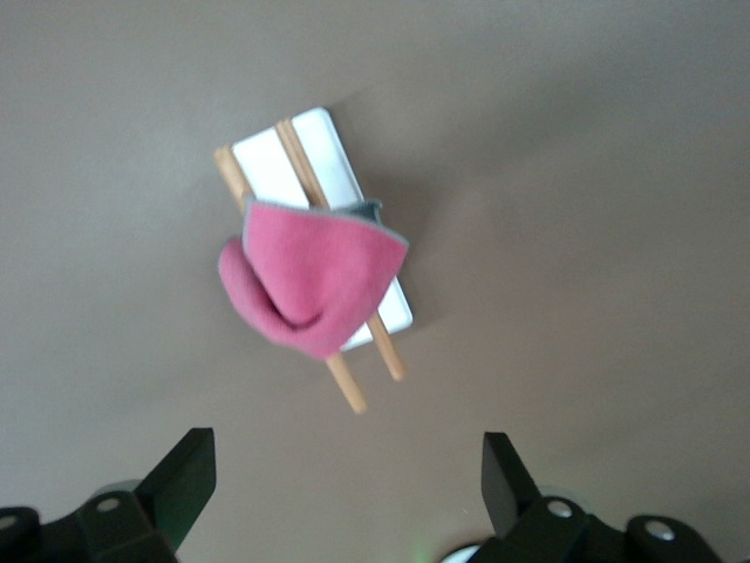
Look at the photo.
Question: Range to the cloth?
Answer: around 34.3 cm

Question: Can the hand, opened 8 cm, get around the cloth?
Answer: no

